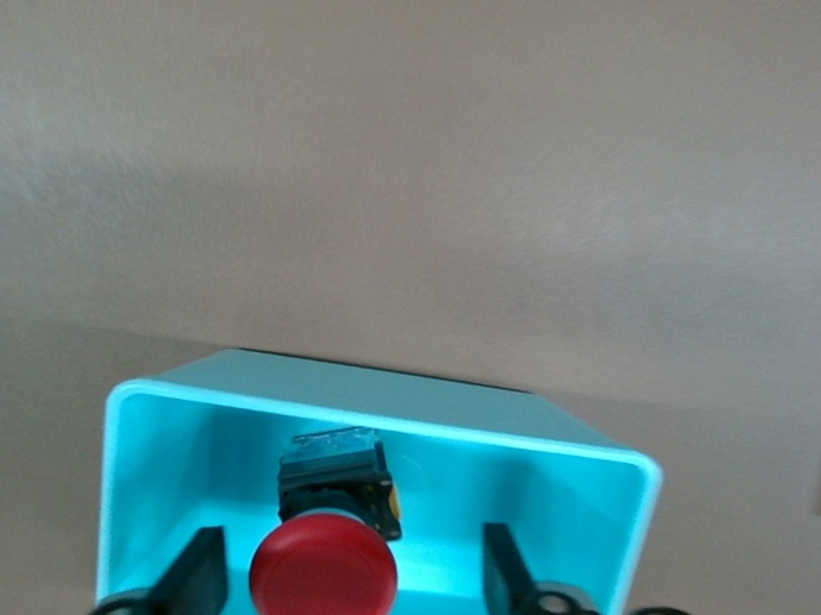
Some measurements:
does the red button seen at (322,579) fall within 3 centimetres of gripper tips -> yes
